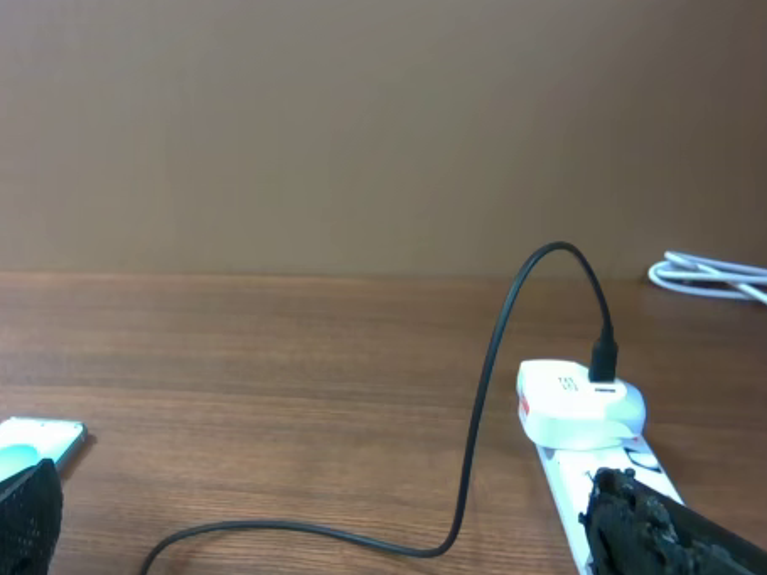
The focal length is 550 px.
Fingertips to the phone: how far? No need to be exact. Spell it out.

thirty-five centimetres

